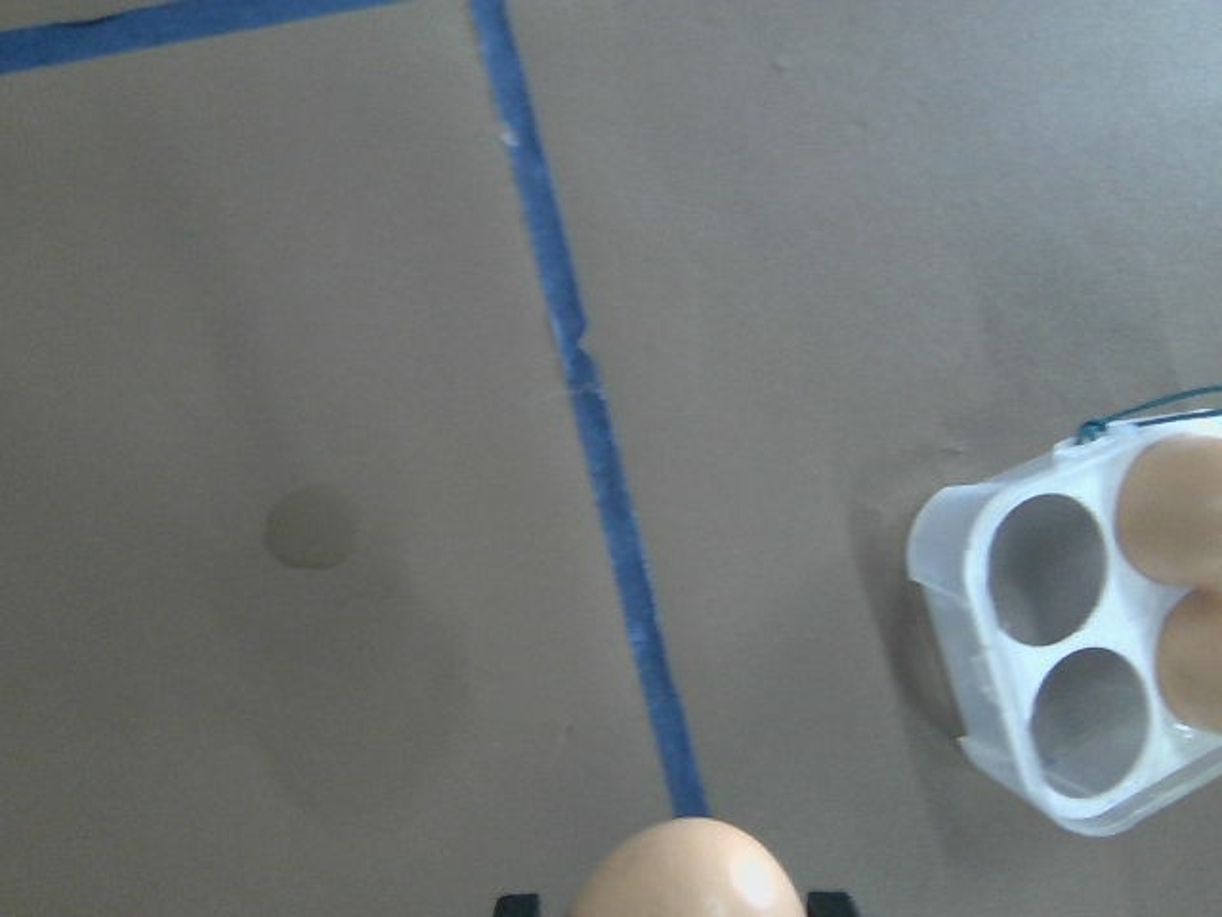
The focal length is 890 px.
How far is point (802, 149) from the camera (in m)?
0.271
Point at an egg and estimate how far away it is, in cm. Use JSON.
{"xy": [684, 874], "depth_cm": 15.4}
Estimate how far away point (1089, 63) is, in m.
0.303
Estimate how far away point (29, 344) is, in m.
0.213
